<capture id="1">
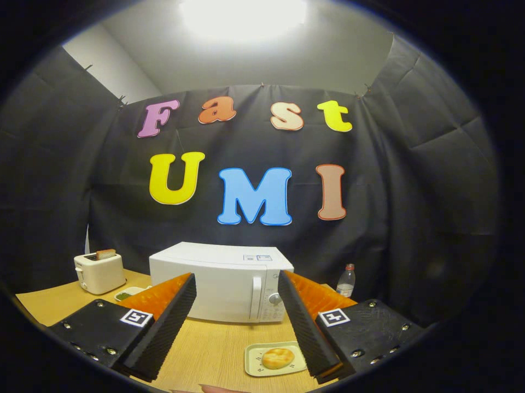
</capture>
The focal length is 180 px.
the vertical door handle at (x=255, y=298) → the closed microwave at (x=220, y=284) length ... 10.3 centimetres
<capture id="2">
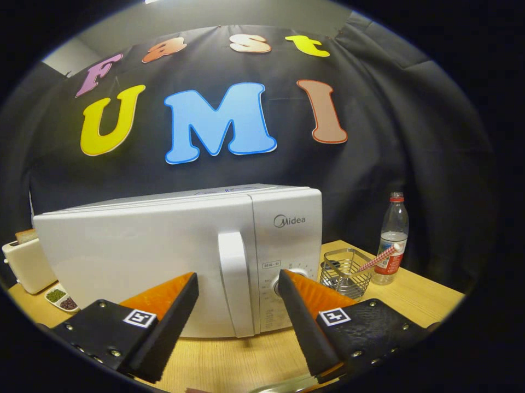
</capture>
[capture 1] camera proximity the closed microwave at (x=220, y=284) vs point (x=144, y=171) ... the closed microwave at (x=220, y=284)
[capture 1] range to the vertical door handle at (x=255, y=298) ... 39.5 centimetres
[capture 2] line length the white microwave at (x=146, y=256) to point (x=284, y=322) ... 20.1 centimetres
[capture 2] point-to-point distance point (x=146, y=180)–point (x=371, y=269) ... 61.2 centimetres
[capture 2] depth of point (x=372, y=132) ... 54.2 centimetres
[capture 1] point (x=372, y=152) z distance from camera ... 85.3 centimetres
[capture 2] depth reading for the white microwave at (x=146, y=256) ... 13.1 centimetres
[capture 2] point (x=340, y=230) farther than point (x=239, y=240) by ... 41.3 centimetres
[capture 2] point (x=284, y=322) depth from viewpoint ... 18.4 centimetres
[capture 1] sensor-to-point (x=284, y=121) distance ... 91.3 centimetres
